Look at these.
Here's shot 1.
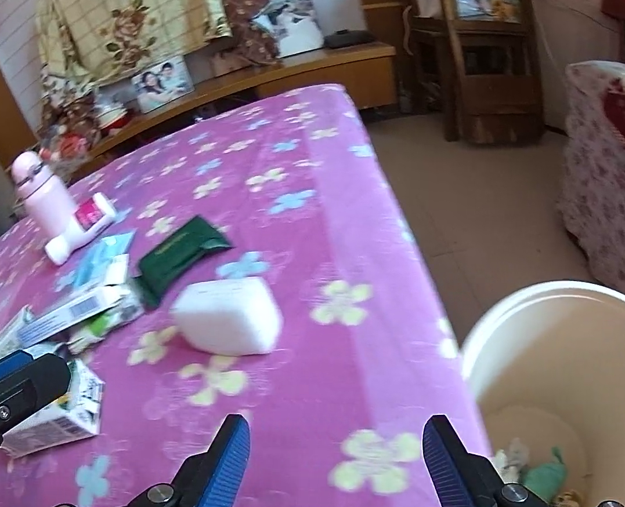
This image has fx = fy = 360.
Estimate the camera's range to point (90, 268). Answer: 32.2 cm.
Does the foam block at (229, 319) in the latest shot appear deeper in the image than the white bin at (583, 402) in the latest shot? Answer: No.
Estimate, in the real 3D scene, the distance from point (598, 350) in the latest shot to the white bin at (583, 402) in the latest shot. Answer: 10.3 cm.
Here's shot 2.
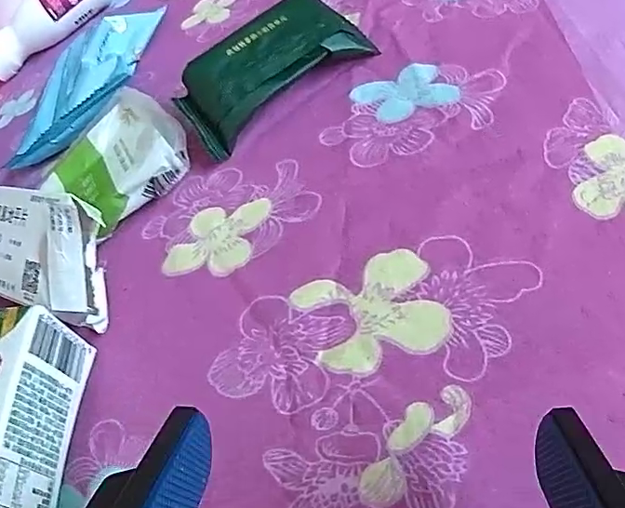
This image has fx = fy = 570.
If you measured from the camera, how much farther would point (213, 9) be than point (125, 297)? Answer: 11.5 cm.
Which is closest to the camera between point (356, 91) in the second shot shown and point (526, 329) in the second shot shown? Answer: Point (526, 329) in the second shot shown.
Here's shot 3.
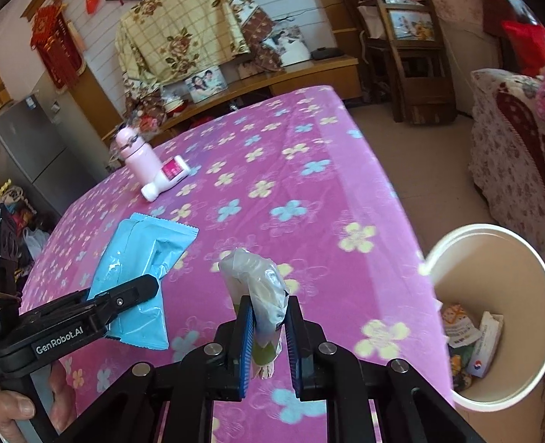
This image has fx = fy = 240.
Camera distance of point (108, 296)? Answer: 12.4 cm.
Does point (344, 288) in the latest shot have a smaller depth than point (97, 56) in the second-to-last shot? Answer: Yes.
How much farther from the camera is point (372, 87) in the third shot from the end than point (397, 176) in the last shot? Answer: 44.0 cm.
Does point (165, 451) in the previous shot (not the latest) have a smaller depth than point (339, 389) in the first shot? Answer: Yes.
